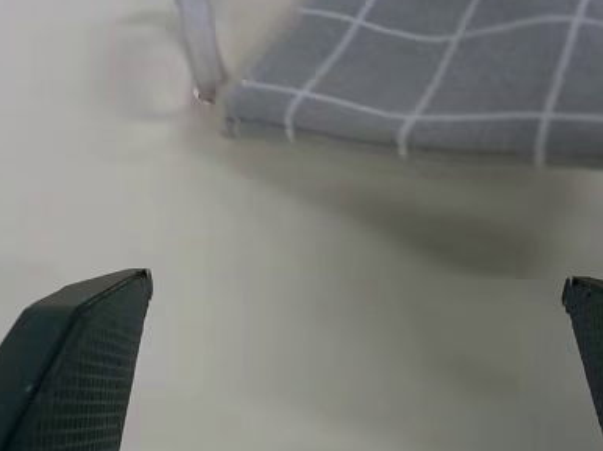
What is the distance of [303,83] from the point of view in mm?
191

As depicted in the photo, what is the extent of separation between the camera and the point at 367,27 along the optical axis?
0.204 metres

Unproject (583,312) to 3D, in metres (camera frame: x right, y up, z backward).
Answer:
(0.046, -0.014, -0.098)

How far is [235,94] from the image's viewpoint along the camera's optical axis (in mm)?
195

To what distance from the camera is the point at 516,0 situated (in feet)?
0.611

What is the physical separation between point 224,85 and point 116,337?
14.1 centimetres

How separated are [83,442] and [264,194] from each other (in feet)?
0.402

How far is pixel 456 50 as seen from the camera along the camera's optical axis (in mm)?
185

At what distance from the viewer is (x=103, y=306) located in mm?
81

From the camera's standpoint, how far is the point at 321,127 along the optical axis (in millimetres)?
179

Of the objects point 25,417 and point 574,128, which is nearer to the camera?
point 25,417

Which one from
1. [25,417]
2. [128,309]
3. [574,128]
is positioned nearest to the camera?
[25,417]

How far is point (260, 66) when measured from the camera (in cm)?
20.2

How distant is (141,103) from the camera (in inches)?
8.47

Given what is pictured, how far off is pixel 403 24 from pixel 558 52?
5.5 centimetres

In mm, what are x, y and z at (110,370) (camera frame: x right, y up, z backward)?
(-26, -20, -82)

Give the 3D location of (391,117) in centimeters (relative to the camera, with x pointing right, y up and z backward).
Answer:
(2.5, 3.0, -17.4)

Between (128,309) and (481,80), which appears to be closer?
(128,309)

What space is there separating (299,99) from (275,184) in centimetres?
2.7

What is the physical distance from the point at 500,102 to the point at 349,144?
4.3cm

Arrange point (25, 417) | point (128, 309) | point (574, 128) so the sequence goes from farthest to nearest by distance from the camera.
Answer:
point (574, 128) > point (128, 309) > point (25, 417)

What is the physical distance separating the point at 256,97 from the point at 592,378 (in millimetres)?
130
